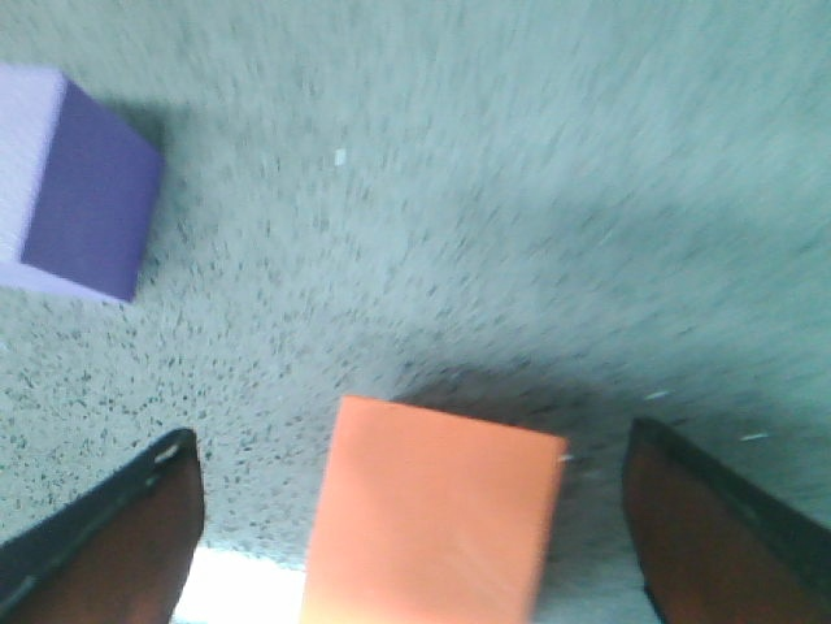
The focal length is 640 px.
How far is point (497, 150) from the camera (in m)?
0.242
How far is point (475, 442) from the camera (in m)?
0.160
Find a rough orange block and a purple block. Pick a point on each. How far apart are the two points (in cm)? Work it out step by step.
Rough orange block: at (431, 532), depth ≈ 15.8 cm
Purple block: at (79, 174), depth ≈ 20.7 cm
Gap across the image ≈ 14.8 cm
Depth gap = 20.7 - 15.8 = 4.9 cm
Distance = √(gap across the image² + depth gap²) = √(14.8² + 4.9²) = 15.6 cm
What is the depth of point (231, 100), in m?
0.260
